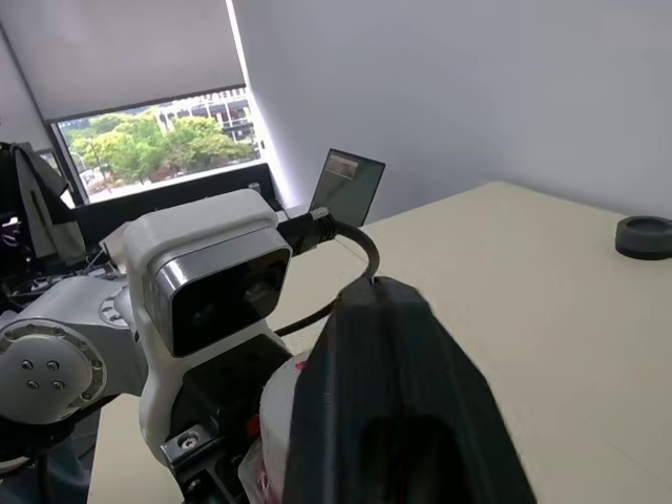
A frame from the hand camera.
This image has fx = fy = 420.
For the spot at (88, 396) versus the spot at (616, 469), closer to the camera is the spot at (88, 396).
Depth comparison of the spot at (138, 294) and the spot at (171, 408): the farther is the spot at (171, 408).
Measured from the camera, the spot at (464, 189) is 955 millimetres away.
